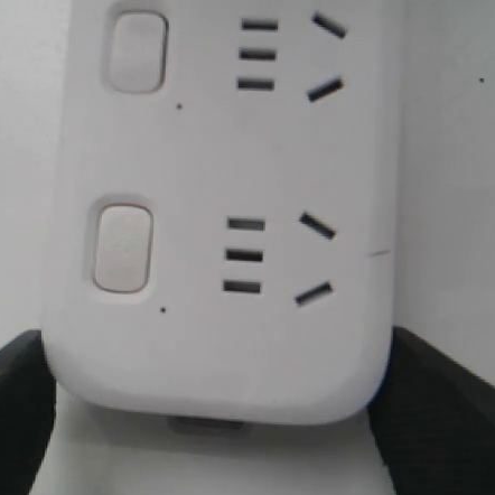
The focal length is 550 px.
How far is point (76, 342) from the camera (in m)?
0.110
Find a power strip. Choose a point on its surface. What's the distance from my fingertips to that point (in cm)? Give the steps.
Where the fingertips would meet: at (217, 390), depth ≈ 12.0 cm
Power strip: at (212, 337), depth ≈ 10.9 cm
Ahead = object depth - fingertip depth = 10.9 - 12.0 = -1.1 cm
Right of the fingertips ≈ -0.1 cm
Down from the fingertips ≈ -1.3 cm
Straight-line distance = sqrt(ahead^2 + right^2 + down^2) = sqrt((-1.1)^2 + (-0.1)^2 + (-1.3)^2) = 1.7 cm
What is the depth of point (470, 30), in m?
0.143
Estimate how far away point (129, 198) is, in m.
0.114
